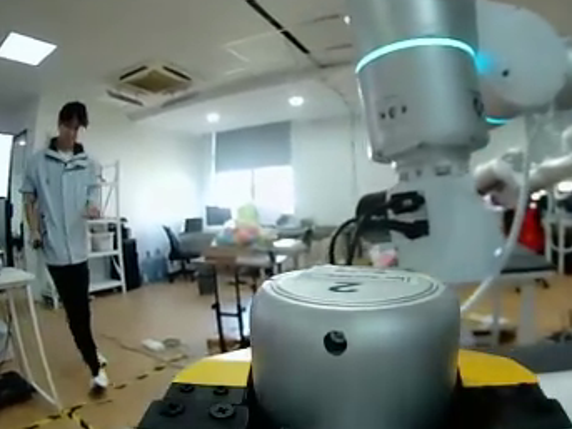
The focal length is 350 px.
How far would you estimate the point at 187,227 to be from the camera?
570.5cm

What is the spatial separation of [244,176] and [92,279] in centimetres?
278.7

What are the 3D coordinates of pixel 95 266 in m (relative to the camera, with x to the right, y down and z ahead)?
(-2.698, 0.721, 4.410)

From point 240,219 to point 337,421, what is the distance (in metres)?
2.183

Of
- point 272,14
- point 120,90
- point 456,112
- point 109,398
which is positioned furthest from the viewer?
point 120,90

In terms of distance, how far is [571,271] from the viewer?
3.302 metres

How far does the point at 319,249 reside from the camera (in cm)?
370.0

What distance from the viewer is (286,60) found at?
359.0cm

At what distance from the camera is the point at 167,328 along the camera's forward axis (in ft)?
9.967

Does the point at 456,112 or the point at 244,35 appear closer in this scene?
the point at 456,112

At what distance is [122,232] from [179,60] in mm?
2582

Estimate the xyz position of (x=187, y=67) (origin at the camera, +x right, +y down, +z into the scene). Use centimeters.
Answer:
(-116.2, -159.5, 361.6)

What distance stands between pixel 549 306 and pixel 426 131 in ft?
10.229

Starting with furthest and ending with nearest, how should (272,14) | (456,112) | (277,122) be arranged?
1. (277,122)
2. (272,14)
3. (456,112)

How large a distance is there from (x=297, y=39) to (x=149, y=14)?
1426 millimetres

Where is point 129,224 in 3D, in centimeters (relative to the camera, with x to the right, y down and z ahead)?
(-239.0, 16.5, 498.2)

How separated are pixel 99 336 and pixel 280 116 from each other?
3873 millimetres

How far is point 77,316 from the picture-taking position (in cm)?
177.0

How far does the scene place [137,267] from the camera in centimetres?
482.7

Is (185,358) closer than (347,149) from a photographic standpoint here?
Yes

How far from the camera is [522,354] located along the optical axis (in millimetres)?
405

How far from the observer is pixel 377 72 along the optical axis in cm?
23.6

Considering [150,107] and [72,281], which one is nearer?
[72,281]
